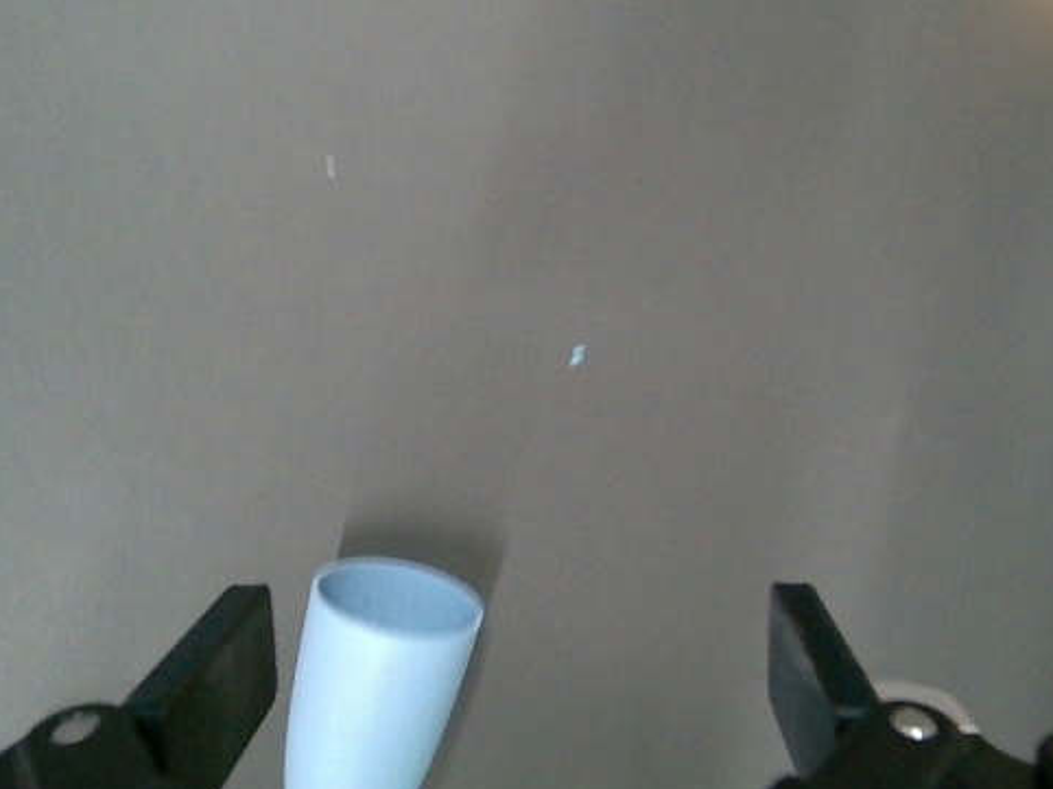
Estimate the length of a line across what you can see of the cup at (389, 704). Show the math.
Real size ≈ 6.8 cm
Edge pixels: (293, 686), (448, 716)
Size in pixels = √((448 - 293)² + (716 - 686)²) = 158 px
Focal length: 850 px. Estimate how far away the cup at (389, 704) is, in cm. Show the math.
Depth = focal length · real size / size in pixels = 850 · 6.8 / 158 = 36.6 cm
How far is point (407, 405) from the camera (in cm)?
42.5
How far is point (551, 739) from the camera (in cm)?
44.8
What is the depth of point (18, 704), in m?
0.380
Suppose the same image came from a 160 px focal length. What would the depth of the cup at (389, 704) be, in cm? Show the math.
Depth = focal length · real size / size in pixels = 160 · 6.8 / 158 = 6.9 cm
